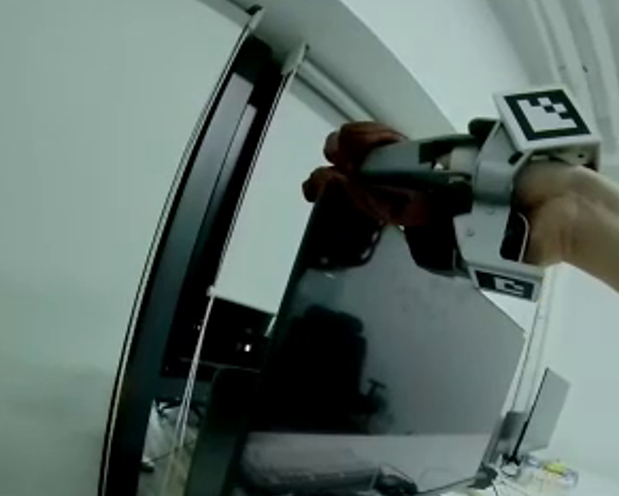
* **the surface at [101, 107] observed depth:** 52 centimetres.
* **closer: the surface at [75, 107] or the surface at [403, 79]:** The surface at [75, 107].
* **farther object (the surface at [275, 62] | the surface at [413, 150]):** The surface at [275, 62].
